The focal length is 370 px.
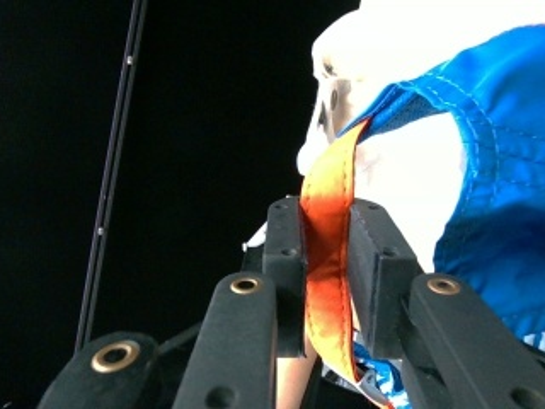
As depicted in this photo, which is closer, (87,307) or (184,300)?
(87,307)

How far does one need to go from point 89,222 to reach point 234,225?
47.2 centimetres

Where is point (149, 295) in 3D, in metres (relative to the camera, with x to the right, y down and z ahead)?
(-0.417, 0.309, 1.274)

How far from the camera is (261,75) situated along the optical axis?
1373 mm

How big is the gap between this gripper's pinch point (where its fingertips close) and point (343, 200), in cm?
1.2

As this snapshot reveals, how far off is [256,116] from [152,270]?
65.6 centimetres

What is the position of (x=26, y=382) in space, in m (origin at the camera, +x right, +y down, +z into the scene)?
(-0.746, 0.541, 1.152)

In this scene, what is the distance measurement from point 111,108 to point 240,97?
43.3cm

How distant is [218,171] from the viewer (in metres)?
1.335

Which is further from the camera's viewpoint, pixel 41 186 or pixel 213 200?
pixel 213 200

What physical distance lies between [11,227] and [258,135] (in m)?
0.825

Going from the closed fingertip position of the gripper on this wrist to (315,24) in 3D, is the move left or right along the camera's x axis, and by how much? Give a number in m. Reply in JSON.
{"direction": "right", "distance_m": 0.158}

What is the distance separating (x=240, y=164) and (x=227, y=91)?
10.39 inches

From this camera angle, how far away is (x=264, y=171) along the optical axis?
139.9 centimetres

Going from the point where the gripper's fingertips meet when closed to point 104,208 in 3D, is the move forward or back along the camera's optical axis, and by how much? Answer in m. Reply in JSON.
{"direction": "forward", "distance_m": 1.078}

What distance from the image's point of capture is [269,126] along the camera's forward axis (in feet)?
4.583

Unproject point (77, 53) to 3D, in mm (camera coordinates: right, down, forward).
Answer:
(-587, -455, 1140)

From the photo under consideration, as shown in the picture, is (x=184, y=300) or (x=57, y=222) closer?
(x=57, y=222)

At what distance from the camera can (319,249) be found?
0.116 meters

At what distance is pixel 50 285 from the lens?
1156mm

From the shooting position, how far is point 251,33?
1.348 m

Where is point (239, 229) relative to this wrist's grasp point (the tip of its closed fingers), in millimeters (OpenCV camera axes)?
(-136, 83, 1266)

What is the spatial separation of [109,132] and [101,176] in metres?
0.142

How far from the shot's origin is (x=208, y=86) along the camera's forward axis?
4.269ft

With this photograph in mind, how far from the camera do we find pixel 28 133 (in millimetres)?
1107
